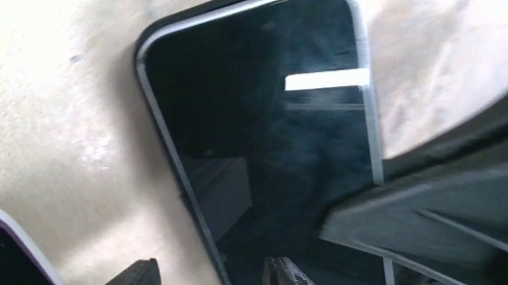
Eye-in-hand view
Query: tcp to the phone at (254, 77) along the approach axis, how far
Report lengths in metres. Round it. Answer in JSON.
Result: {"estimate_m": 0.04}
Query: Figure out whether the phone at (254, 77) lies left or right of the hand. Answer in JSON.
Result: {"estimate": "right"}
